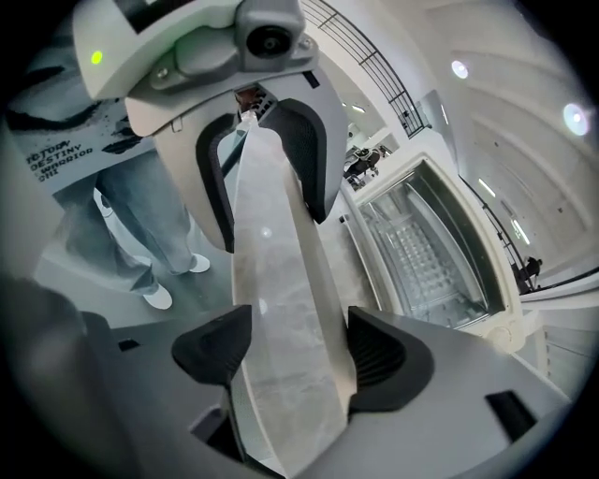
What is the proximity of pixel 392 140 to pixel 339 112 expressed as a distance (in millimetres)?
6258

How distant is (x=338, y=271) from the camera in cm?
26.9

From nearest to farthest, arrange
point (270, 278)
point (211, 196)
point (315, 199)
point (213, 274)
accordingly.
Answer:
point (211, 196) < point (315, 199) < point (270, 278) < point (213, 274)

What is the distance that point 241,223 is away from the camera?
16.7 cm

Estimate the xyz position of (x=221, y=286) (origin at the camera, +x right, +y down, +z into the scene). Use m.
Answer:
(-0.417, 0.264, 0.691)

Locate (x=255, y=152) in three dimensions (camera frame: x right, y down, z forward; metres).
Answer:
(-0.090, -0.184, 0.268)

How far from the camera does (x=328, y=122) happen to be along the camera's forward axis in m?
0.095

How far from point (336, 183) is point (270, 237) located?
4.21 inches

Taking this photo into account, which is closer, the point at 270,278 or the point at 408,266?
the point at 270,278

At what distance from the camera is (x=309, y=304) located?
0.167 meters

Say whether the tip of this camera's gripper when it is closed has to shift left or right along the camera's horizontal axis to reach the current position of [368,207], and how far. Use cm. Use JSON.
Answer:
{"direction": "right", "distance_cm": 18.7}

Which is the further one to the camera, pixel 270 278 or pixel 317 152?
pixel 270 278

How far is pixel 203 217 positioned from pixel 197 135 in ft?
0.216

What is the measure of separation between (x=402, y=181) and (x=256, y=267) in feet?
1.123

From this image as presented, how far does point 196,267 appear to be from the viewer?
0.660 metres

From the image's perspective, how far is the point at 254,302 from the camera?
0.131m

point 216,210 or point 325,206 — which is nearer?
point 216,210

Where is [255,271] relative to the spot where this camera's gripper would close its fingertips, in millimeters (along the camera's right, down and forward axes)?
(-39, -16, 42)

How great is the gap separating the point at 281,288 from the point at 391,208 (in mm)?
389

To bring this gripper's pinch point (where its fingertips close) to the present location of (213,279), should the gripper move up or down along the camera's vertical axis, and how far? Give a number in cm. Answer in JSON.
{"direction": "down", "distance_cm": 17.1}

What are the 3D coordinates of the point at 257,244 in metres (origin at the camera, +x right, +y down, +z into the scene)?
(-0.049, 0.008, 0.167)

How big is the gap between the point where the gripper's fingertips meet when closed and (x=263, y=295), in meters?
0.046

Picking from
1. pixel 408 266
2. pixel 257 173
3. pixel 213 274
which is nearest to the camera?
pixel 257 173

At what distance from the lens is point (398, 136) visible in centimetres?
365.2

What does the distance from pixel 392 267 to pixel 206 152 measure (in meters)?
0.539

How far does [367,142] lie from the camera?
4005 millimetres

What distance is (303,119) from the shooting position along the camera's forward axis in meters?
0.094
